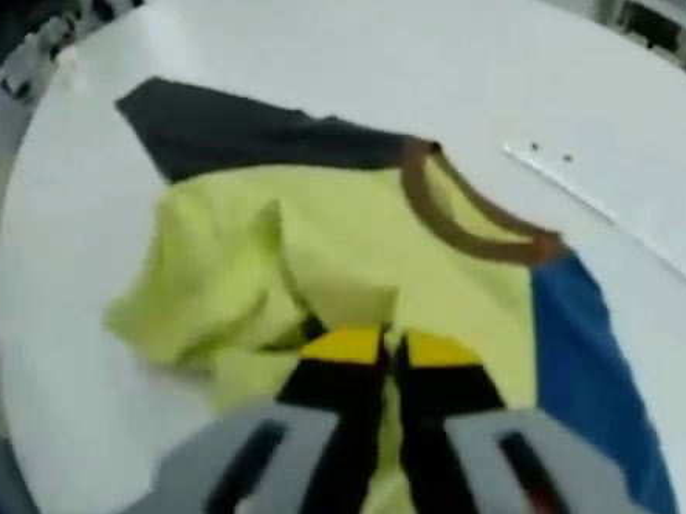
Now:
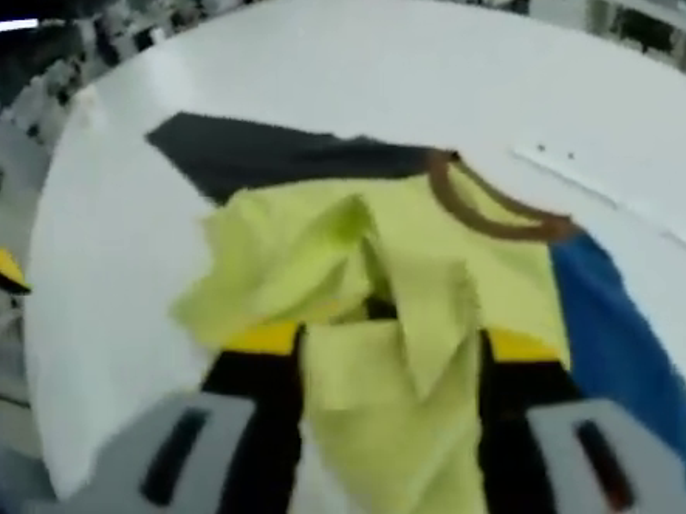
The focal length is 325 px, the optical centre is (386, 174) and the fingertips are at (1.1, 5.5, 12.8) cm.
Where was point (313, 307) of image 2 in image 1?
[247, 322]
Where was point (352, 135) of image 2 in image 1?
[323, 115]
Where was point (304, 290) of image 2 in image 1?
[238, 303]
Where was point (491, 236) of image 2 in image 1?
[466, 252]
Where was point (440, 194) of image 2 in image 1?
[412, 195]
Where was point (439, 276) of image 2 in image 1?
[396, 299]
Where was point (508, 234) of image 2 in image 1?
[486, 251]
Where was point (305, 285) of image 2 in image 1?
[240, 298]
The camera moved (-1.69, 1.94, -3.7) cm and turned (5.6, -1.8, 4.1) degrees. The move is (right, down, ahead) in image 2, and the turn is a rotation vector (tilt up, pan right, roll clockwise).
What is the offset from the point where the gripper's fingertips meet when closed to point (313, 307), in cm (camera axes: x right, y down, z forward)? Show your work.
Match in image 1: (247, 322)
Lens distortion: too large to triangulate
Estimated depth ~ 16.8 cm
Right of the camera ~ -4.1 cm
Down from the camera ~ 7.4 cm
Offset = (right, down, depth) - fingertips = (-4.1, 7.4, 16.8) - (1.1, 5.5, 12.8) = (-5.2, 1.9, 4.0) cm
Between the fingers? no
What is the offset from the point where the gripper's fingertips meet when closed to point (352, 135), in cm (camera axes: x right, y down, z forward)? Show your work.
Match in image 1: (323, 115)
Lens distortion: small
Corrected for the turn = (323, 115) rotated by (-5.6, 1.8, -4.1) degrees = (331, 152)
Shift in x = 331 - 352 = -21 px
Pixels from centre = 331 - 386 = -55 px
Depth = (focal length * move right - pixels from centre * move ahead) / shift = (325 * (-1.69) - (-55) * (-3.7)) / (-21) = (-549.25 - 203.5) / (-21) = -752.75 / (-21) = 35.8 cm
Right of the camera = (x - centre x) * depth / focal length = (352 - 386) * 35.8 / 325 = -3.7 cm
Down from the camera = (y - centre y) * depth / focal length = (135 - 174) * 35.8 / 325 = -4.3 cm
Offset = (right, down, depth) - fingertips = (-3.7, -4.3, 35.8) - (1.1, 5.5, 12.8) = (-4.8, -9.8, 23.0) cm
Between the fingers? no
